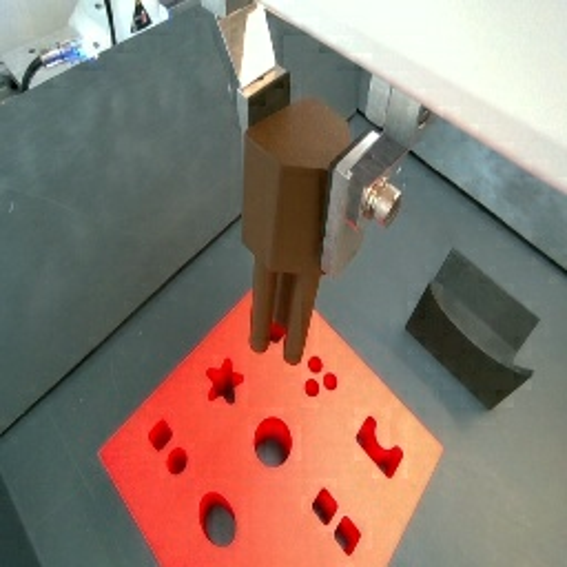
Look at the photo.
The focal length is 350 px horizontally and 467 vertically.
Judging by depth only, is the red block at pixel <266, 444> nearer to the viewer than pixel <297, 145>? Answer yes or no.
no

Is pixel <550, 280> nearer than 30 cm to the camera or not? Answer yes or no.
no

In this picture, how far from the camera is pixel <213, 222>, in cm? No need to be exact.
Pixel <213, 222> has a depth from the camera of 48 cm.

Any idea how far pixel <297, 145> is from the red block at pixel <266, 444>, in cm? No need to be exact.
From pixel <297, 145> to the red block at pixel <266, 444> it is 28 cm.

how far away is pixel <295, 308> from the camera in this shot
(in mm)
Along the camera's viewing axis, pixel <295, 308> is 173 mm out.

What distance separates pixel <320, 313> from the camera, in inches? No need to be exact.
Seen from the camera, pixel <320, 313> lies at a depth of 18 in.

